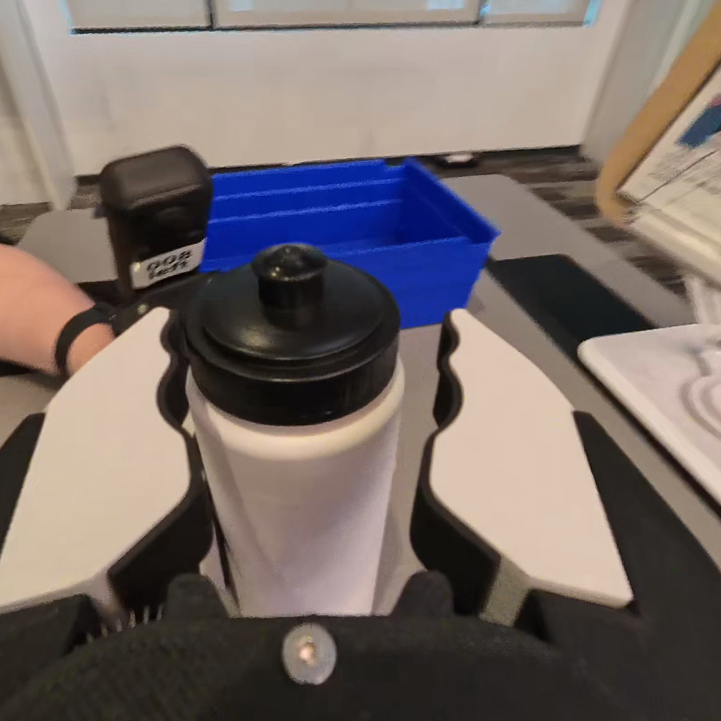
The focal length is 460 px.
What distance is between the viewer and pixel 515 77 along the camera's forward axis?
9.477 feet

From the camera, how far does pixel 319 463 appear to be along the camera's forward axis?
134 mm

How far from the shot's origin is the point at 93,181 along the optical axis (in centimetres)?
253.9

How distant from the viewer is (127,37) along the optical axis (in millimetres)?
2170

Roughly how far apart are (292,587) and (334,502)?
0.051 meters

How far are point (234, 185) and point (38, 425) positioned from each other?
1.597 ft

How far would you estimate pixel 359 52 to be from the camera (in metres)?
2.538

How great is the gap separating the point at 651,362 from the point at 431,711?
0.475 m

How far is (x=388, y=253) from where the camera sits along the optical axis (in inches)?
15.25

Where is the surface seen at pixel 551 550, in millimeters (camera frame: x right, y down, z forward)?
(26, 26, 70)

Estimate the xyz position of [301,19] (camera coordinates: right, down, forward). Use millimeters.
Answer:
(-339, -1893, 2410)

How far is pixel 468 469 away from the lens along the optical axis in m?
0.081

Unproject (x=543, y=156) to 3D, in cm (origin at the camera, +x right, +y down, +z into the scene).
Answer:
(123.7, -142.5, 324.8)

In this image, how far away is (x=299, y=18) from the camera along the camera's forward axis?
7.880 feet

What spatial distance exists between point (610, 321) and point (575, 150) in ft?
11.371

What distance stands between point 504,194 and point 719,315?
1.319 ft

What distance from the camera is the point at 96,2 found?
208.3 centimetres

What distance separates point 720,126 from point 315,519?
37.7 cm
